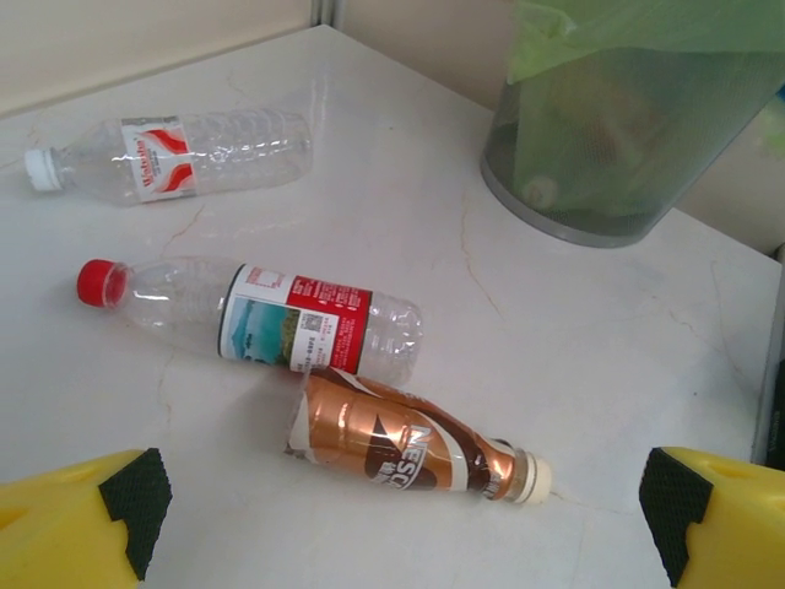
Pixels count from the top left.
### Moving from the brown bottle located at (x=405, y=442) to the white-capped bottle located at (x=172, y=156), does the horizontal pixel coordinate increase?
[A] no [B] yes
A

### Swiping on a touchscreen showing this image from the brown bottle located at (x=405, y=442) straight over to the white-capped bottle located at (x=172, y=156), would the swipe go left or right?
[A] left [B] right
A

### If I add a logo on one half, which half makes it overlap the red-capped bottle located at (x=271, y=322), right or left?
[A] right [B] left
B

